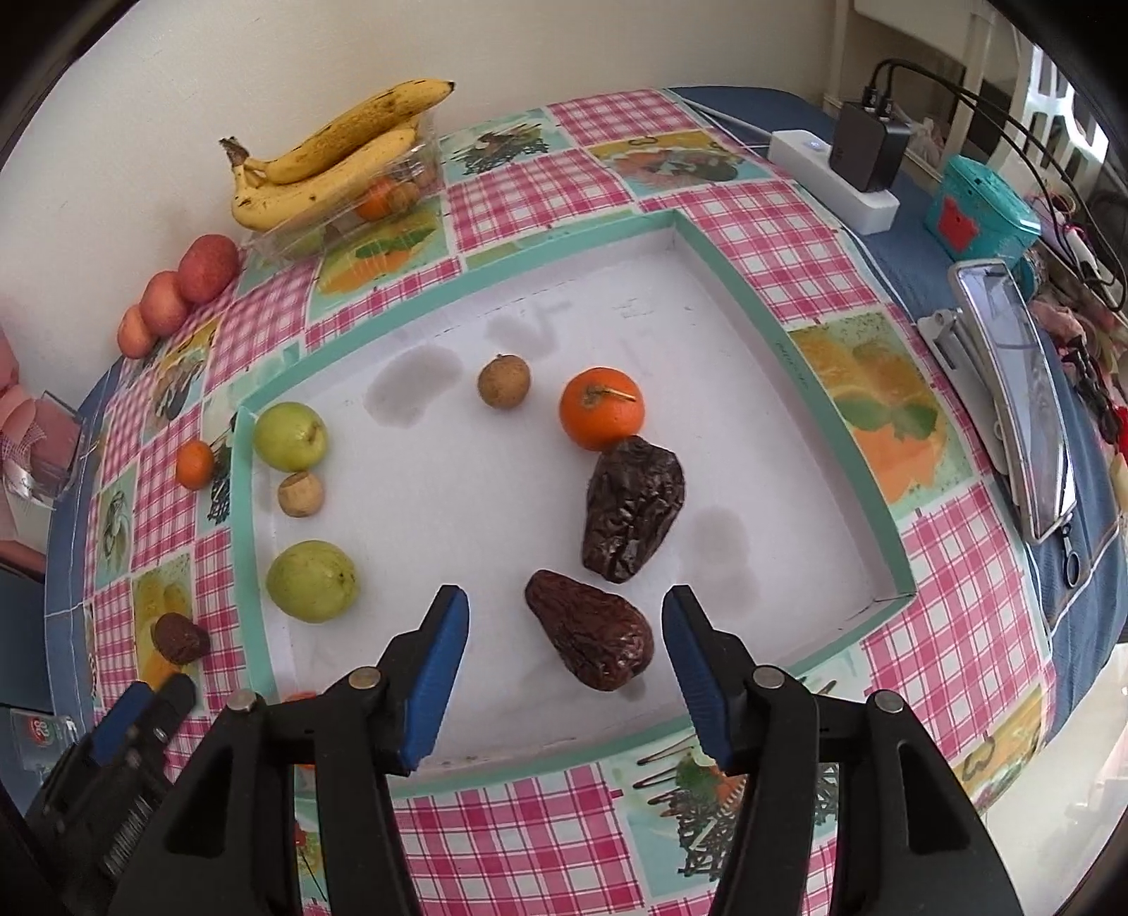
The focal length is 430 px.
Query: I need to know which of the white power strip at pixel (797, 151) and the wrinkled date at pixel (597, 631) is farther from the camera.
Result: white power strip
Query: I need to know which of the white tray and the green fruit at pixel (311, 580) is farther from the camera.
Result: white tray
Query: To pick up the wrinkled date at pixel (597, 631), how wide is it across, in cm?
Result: 3.1
